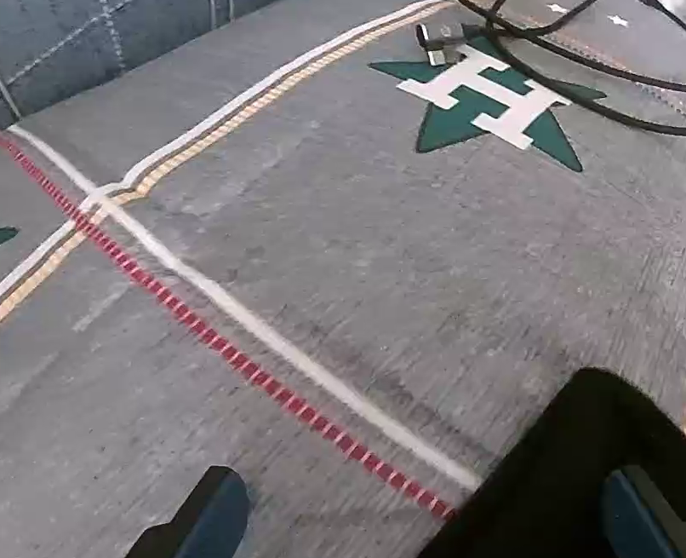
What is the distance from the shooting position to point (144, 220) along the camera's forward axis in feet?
0.567

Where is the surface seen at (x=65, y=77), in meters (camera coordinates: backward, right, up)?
(-0.252, -0.160, 0.115)

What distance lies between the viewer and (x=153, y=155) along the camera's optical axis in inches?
7.71

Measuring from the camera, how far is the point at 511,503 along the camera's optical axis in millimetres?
115

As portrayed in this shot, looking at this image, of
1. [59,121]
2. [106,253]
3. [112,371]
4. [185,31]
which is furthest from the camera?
[185,31]

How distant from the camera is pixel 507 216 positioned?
17.3cm

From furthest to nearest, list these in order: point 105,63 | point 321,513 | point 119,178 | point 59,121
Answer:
point 105,63, point 59,121, point 119,178, point 321,513

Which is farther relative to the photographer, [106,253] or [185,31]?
[185,31]

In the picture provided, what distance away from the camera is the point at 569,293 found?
6.14 inches

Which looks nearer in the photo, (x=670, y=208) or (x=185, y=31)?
(x=670, y=208)

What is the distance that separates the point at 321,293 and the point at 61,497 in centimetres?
9.6

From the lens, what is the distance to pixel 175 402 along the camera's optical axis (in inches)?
5.32

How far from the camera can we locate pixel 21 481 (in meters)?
0.120

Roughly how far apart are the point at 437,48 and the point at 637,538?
8.43 inches

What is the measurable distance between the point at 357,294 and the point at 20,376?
0.359ft

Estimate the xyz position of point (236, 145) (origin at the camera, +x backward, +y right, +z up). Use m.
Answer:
(-0.196, -0.042, 0.052)

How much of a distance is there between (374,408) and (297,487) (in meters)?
0.029

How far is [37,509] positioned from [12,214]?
0.414 feet

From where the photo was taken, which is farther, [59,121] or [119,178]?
[59,121]

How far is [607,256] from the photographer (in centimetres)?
16.5

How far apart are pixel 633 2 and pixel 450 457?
380 mm

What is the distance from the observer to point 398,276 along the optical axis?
6.23 inches

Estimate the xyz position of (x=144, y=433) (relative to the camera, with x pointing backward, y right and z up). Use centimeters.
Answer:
(-13.0, -5.5, -4.0)
